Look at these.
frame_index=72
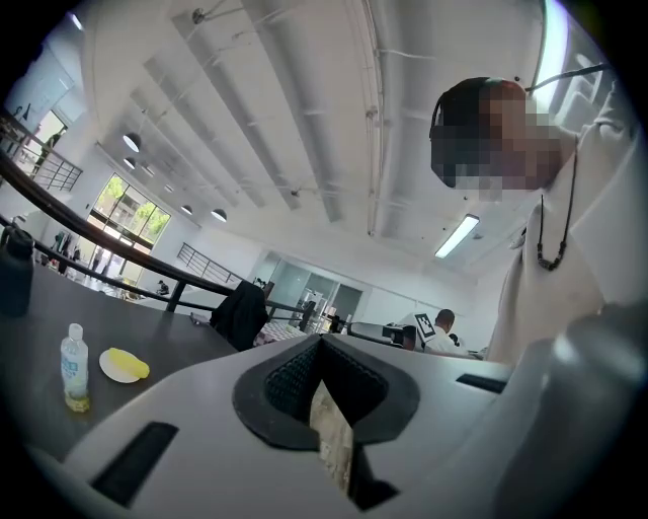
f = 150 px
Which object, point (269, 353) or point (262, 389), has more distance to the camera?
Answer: point (269, 353)
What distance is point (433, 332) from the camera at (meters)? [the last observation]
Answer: 0.290 m
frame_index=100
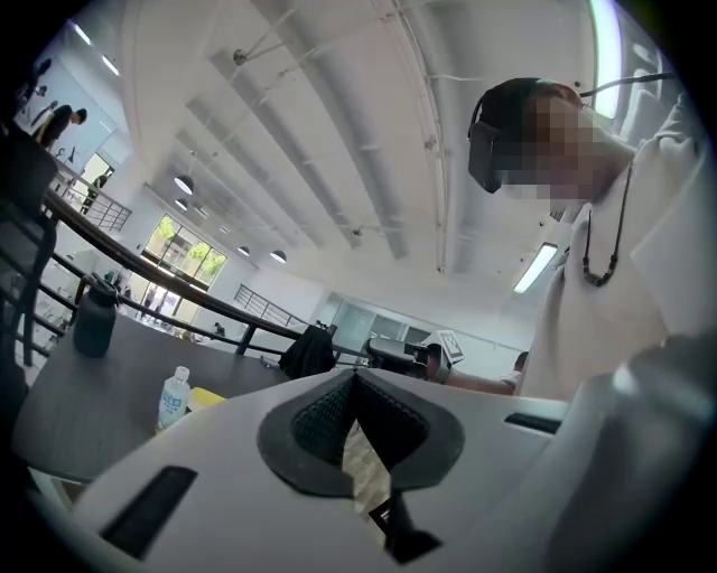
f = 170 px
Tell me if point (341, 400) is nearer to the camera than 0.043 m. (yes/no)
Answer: no
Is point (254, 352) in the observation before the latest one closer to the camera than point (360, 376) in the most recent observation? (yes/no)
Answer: yes
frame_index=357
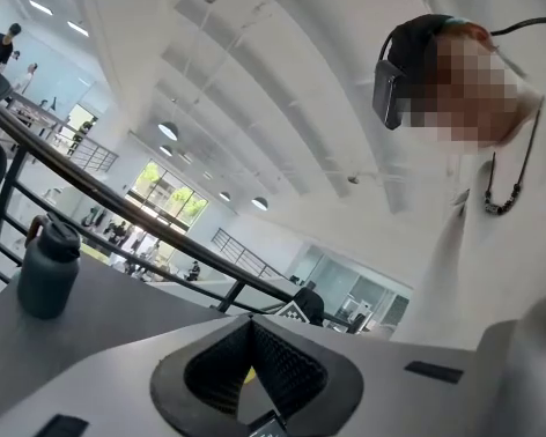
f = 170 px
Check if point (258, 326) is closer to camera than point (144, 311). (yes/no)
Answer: yes
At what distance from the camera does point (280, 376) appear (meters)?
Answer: 0.071 m
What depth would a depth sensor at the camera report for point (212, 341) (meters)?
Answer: 0.068 m
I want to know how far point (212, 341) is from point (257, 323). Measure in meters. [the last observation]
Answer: 0.030 m
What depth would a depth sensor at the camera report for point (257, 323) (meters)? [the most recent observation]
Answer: 0.090 m
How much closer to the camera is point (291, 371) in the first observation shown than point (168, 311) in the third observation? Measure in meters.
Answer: 0.467 m
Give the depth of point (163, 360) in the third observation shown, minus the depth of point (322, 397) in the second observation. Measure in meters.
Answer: -0.026 m
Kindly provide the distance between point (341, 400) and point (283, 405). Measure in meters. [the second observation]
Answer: 0.037 m
